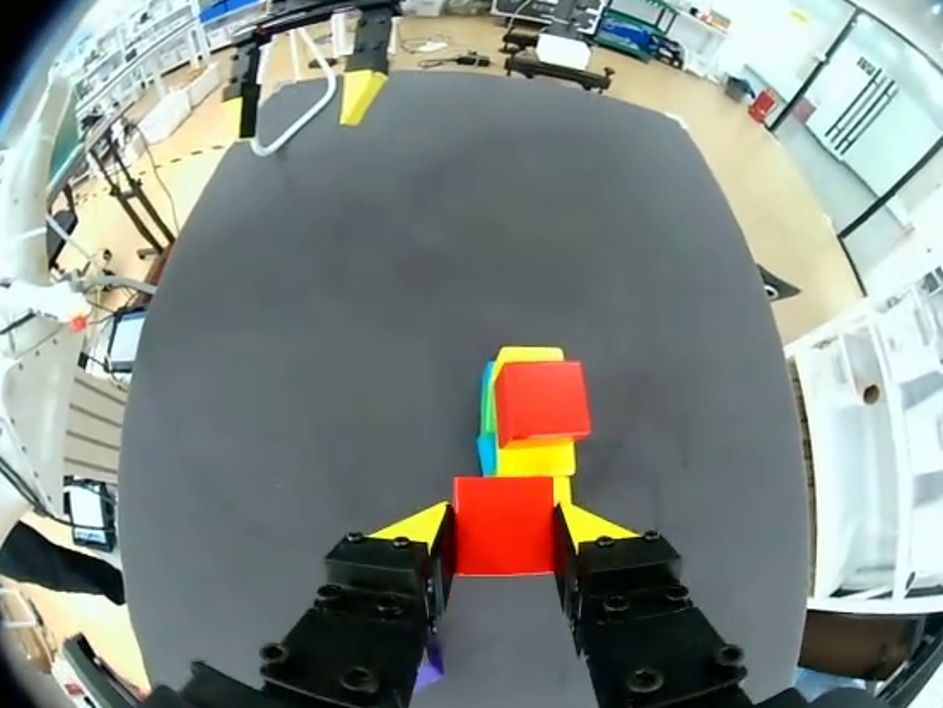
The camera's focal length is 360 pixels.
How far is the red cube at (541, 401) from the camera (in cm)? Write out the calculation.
Actual size: about 2.8 cm
Opposite edges: (538, 364), (545, 440)
Size in the image = sqrt((545 - 538)^2 + (440 - 364)^2) = 76 px
Distance from the camera = focal length * actual size / size in the image = 360 * 2.8 / 76 = 13.3 cm
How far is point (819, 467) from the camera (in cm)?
107.1
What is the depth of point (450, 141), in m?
0.326
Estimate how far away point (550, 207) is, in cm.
31.7
